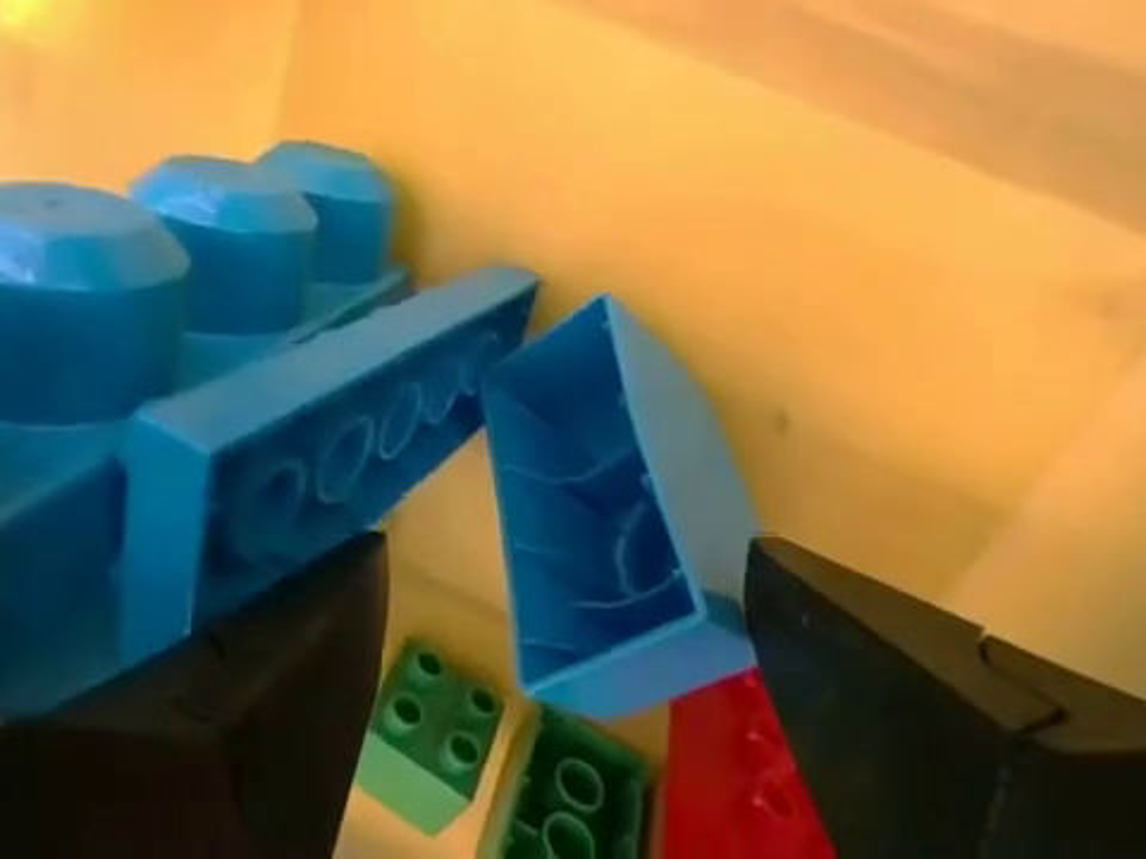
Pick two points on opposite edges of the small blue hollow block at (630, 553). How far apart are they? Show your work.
Real size ≈ 6.8 cm
Edge pixels: (598, 297), (649, 706)
Size in pixels = √((649 − 598)² + (706 − 297)²) = 412 px
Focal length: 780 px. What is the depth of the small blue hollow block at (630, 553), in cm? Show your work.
Depth = focal length × real size / size in pixels = 780 × 6.8 / 412 = 12.9 cm
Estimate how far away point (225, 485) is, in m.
0.077
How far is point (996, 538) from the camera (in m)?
0.156
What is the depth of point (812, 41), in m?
0.130
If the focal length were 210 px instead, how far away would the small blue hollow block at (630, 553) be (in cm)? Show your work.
Depth = focal length × real size / size in pixels = 210 × 6.8 / 412 = 3.5 cm
